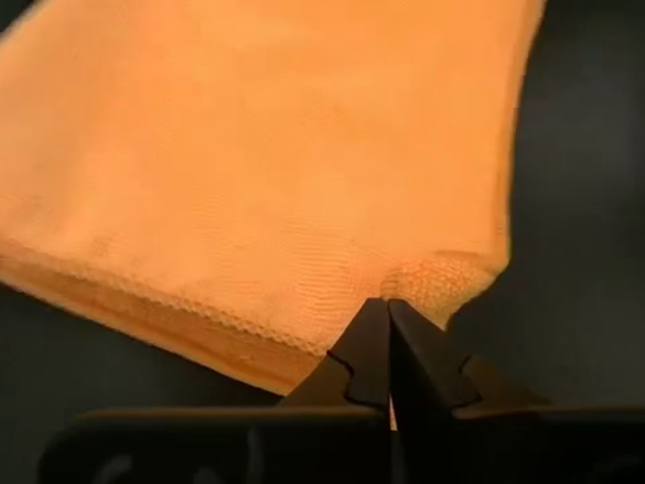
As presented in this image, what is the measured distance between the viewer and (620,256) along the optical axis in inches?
7.73

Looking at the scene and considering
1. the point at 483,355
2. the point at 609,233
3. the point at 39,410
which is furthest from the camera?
the point at 609,233

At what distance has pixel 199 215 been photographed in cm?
15.0

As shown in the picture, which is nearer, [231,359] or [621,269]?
[231,359]

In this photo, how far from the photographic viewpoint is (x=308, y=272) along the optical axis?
0.14m

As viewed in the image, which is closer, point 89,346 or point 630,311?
point 89,346

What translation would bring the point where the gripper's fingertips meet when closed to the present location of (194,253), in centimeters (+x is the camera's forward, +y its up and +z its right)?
(3.4, 1.7, -5.8)

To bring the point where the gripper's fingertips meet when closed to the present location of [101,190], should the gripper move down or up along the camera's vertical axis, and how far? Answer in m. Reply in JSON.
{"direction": "up", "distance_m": 0.037}

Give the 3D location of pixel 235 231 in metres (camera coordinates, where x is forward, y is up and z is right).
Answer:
(0.149, 0.003, -0.029)

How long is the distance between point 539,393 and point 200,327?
128 mm

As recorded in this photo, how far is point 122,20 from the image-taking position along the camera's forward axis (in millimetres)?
178

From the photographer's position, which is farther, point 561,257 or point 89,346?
point 561,257

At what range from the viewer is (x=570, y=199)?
0.20 m

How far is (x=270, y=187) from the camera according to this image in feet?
0.52

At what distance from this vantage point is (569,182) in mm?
208

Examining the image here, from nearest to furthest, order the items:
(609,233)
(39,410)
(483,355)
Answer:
(39,410) < (483,355) < (609,233)

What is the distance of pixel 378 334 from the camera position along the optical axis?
8.4cm

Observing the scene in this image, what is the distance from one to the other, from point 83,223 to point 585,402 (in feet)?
0.64

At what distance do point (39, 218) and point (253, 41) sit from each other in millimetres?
107

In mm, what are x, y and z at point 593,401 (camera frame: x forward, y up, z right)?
(166, -64, 108)

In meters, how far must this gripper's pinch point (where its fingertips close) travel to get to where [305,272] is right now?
0.04

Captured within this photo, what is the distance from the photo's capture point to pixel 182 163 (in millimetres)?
158

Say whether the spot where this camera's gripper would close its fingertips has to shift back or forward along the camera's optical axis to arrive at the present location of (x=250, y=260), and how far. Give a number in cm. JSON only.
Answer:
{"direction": "forward", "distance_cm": 3.6}

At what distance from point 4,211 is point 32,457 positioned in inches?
2.90

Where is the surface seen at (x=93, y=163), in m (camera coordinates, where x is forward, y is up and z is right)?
(0.152, 0.027, -0.078)
